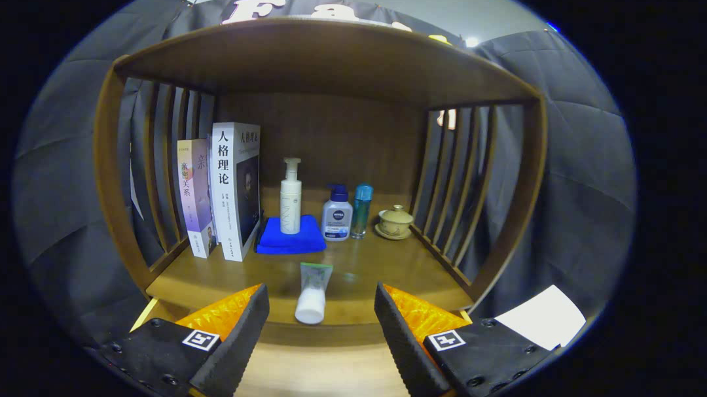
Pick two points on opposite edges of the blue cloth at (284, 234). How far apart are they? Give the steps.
Real size ≈ 12.5 cm
Edges: (260, 237), (321, 232)
Apparent size = sqrt((321 - 260)^2 + (237 - 232)^2) = 61 px
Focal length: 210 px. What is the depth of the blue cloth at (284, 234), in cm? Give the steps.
Depth = focal length * real size / apparent size = 210 * 12.5 / 61 = 43.0 cm
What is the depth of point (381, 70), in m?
0.247
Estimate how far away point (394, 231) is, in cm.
46.5
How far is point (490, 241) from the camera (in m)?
0.808
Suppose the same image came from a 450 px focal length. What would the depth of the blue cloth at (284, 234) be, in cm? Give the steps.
Depth = focal length * real size / apparent size = 450 * 12.5 / 61 = 92.2 cm
